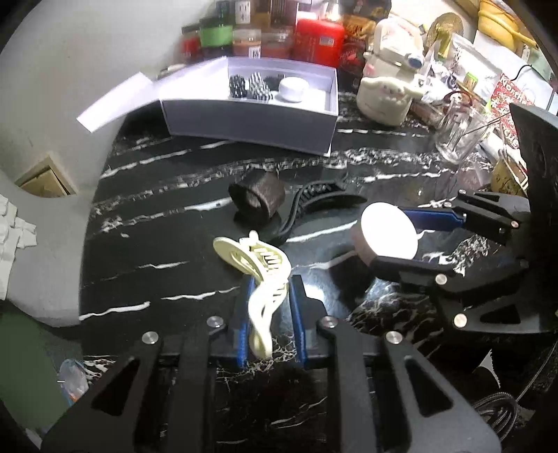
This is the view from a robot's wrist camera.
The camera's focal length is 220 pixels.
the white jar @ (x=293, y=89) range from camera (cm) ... 29.5
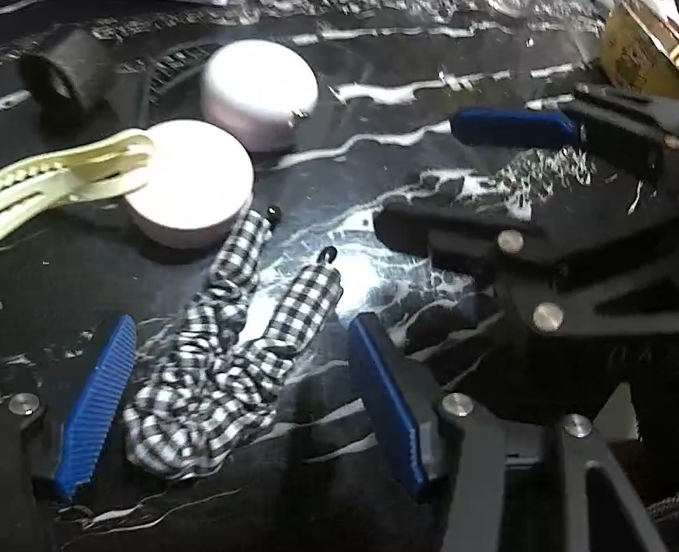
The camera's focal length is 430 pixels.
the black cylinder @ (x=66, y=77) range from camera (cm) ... 13.4
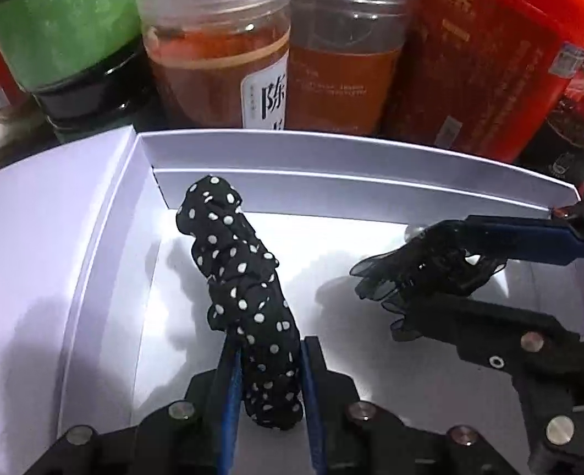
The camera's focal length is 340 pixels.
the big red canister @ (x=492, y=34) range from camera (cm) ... 11.0
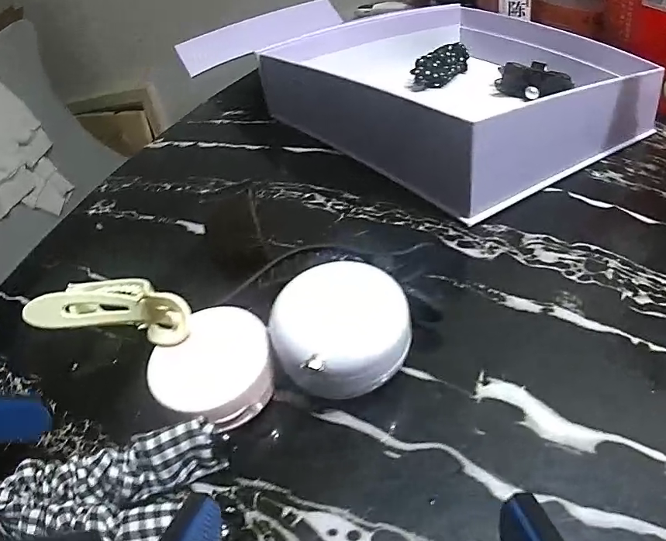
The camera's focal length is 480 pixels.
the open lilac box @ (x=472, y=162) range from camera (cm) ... 21.8
